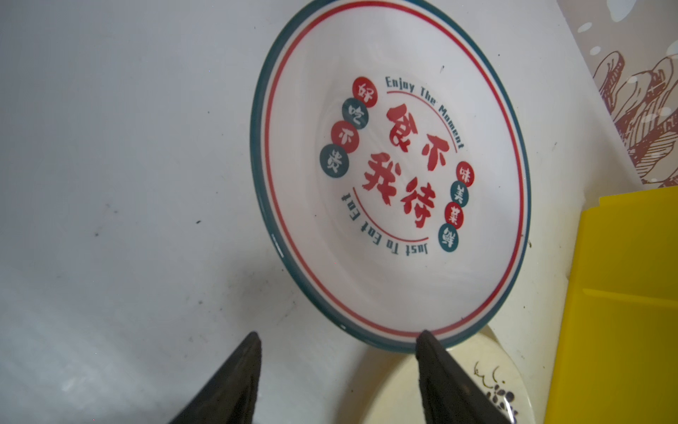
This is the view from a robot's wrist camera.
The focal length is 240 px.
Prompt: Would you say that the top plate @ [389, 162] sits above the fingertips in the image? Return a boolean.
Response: True.

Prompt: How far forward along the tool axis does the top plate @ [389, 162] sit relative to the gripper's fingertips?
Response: 9.1 cm from the fingertips.

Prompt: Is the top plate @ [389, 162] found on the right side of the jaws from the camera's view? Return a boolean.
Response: True

